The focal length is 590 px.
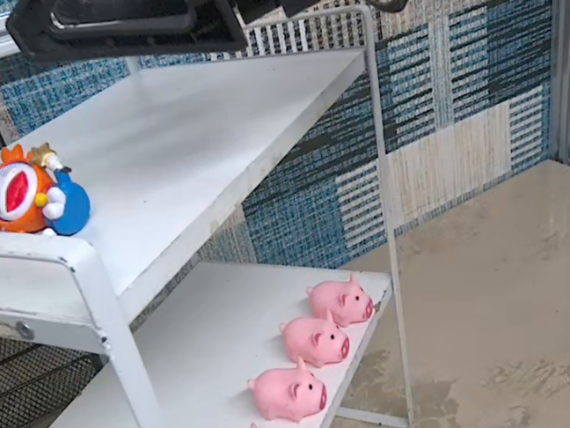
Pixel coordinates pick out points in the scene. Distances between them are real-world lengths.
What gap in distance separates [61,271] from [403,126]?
0.699 metres

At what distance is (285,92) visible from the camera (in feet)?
1.206

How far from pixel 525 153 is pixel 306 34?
0.447 m

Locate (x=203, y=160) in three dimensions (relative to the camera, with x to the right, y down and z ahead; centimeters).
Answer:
(-3.9, -2.2, 29.4)

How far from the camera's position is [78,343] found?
19.6 cm

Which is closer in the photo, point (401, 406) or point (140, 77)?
point (140, 77)

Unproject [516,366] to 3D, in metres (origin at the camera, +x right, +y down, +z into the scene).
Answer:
(0.242, 0.150, 0.597)

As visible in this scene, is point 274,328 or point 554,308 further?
point 554,308

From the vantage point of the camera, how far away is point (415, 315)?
0.705m

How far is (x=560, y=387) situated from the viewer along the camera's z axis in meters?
0.559

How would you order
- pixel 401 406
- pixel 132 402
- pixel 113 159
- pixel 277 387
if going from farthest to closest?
1. pixel 401 406
2. pixel 277 387
3. pixel 113 159
4. pixel 132 402

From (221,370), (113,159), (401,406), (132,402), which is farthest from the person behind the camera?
(401,406)

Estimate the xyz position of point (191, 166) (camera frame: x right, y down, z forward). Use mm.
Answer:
(-45, -20, 292)

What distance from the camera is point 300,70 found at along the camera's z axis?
40.3 cm

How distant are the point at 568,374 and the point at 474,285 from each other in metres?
0.180

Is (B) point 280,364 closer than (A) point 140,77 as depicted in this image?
Yes

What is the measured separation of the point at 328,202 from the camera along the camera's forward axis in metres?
0.834

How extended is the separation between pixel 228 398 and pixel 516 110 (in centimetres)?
73.7

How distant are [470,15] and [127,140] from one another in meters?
0.661

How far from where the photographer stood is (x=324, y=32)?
0.764m

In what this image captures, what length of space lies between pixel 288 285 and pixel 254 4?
1.010ft

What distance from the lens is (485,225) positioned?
848 millimetres

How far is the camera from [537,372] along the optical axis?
0.584 m
